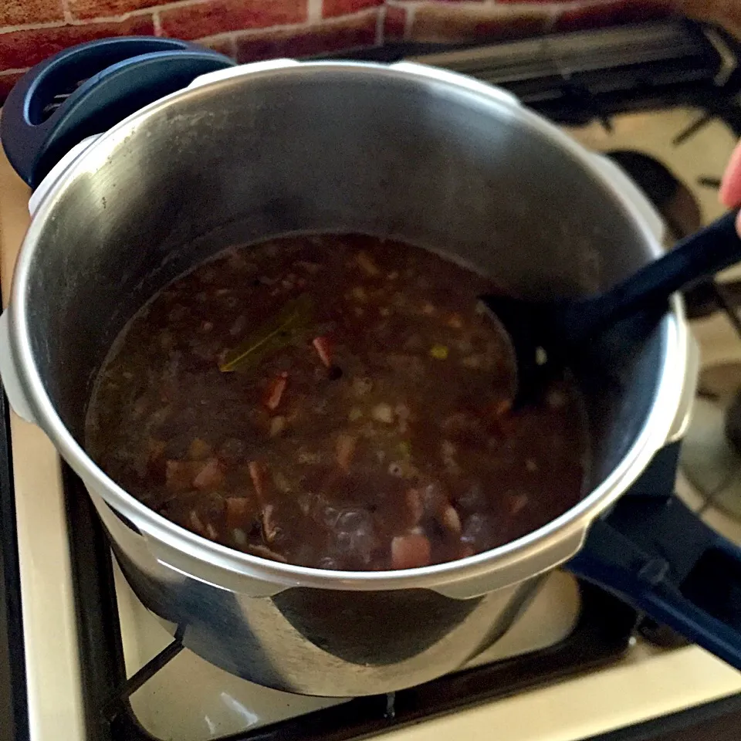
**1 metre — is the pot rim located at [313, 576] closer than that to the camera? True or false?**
True.

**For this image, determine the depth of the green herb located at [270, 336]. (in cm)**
58.1 centimetres.

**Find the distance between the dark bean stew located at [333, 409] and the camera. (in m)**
0.559 metres.

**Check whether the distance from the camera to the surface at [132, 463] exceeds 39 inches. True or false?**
False.

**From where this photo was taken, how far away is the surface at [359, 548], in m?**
0.512 metres.

